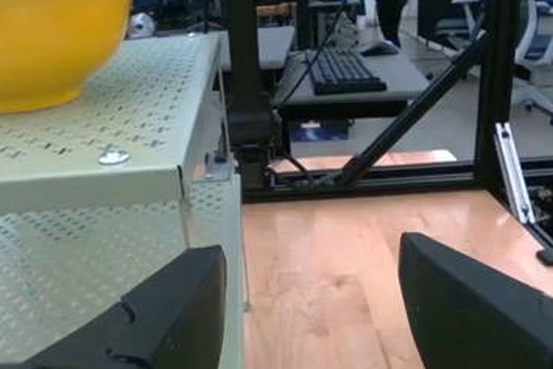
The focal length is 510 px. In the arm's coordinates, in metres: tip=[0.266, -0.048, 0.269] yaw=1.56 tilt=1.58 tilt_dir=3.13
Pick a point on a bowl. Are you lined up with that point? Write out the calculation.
Bowl: at (10, 41)
Spot straight below the gripper: (307, 251)
Gap right in the image ≈ -0.108 m
Gap up in the image ≈ 0.105 m
Image right, in the arm's axes = (cos(yaw), sin(yaw)) = (cos(1.56), sin(1.56)) = (0.011, 1.000)
Image up, in the arm's axes = (-sin(yaw), cos(yaw)) = (-1.000, 0.011)
Move = gap right × image right + gap up × image up = -0.108 × (0.011, 1.000) + 0.105 × (-1.000, 0.011) = (-0.106, -0.107) m
Target = tip + move = (0.266, -0.048) + (-0.106, -0.107) = (0.160, -0.155) m
Length of the move = √((-0.106)² + (-0.107)²) = 0.151 m
Lined up (within 0.02 m)? 0.151 ≥ 0.02, so no
